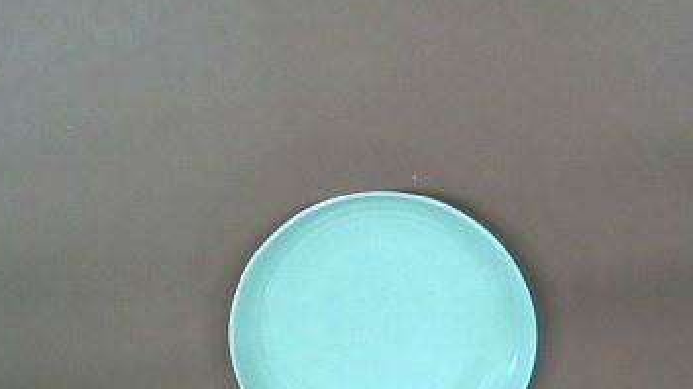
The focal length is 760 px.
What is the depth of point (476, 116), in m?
0.477
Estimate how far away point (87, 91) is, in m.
0.472
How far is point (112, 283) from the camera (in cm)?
50.3
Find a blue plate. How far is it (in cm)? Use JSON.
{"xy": [385, 313], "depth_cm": 50.1}
